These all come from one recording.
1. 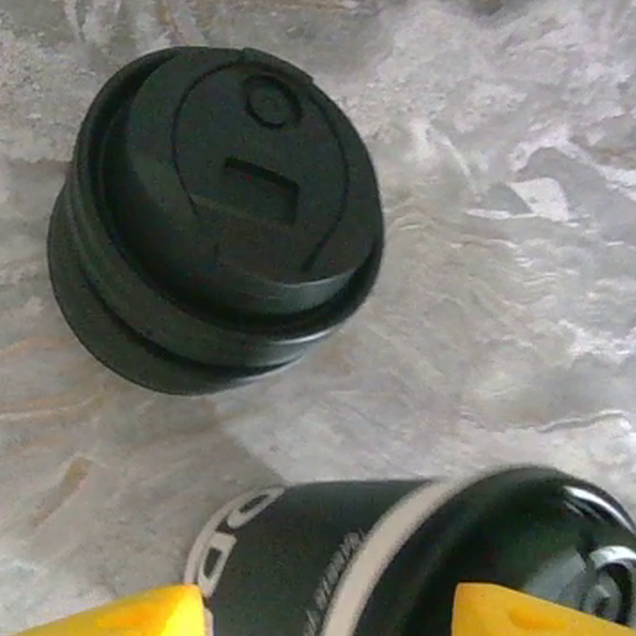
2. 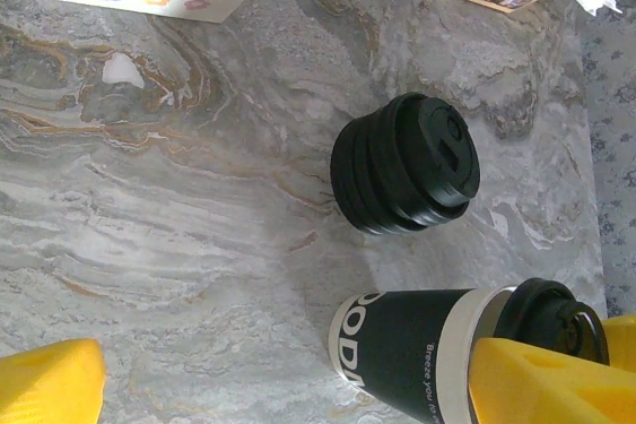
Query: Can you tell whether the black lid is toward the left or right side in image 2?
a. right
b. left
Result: a.
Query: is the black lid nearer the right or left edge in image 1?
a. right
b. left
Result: b.
